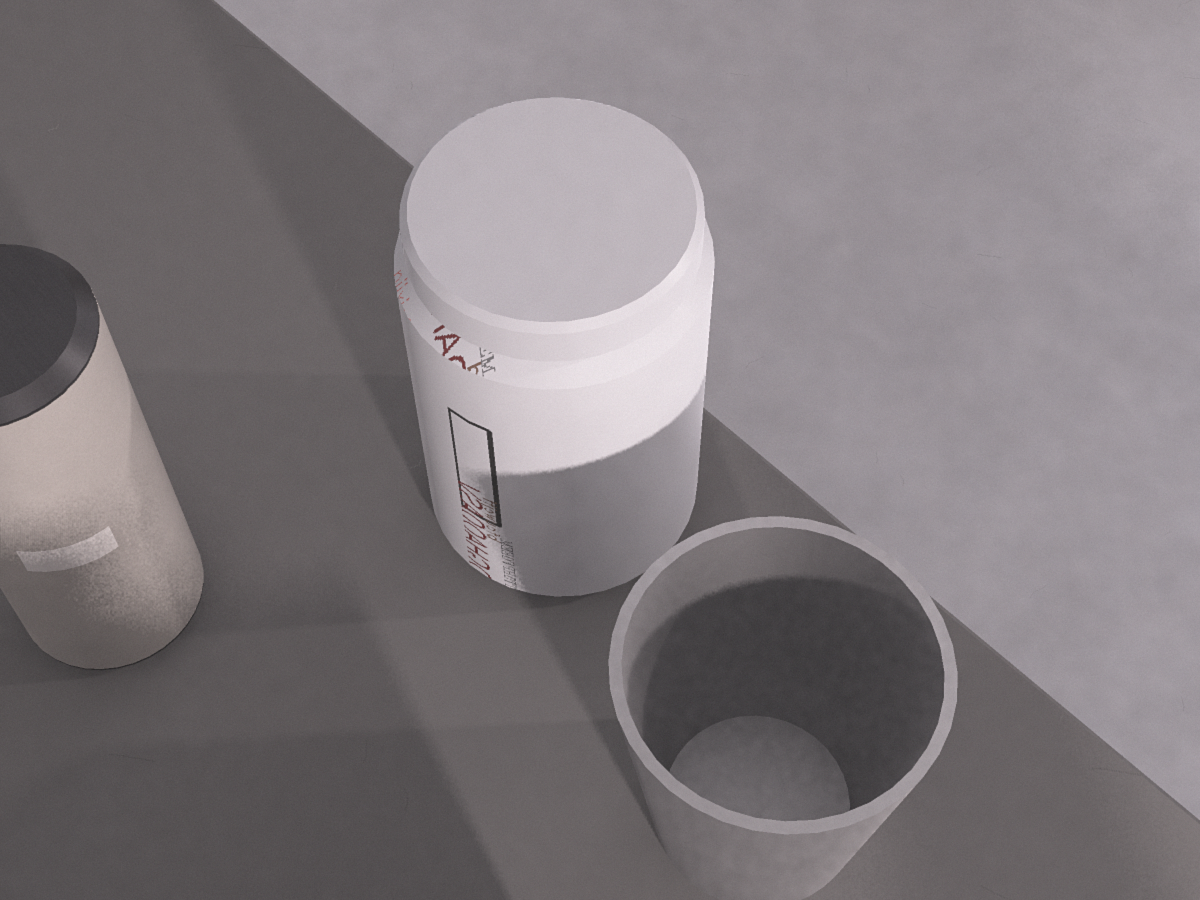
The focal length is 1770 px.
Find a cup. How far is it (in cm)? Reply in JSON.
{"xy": [778, 700], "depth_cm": 48.8}
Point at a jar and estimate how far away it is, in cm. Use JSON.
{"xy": [557, 340], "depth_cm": 41.2}
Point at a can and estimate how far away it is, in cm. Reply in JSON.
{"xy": [82, 481], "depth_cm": 42.9}
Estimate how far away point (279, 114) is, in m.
0.622
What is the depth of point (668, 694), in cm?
46.3
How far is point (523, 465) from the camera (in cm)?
45.4
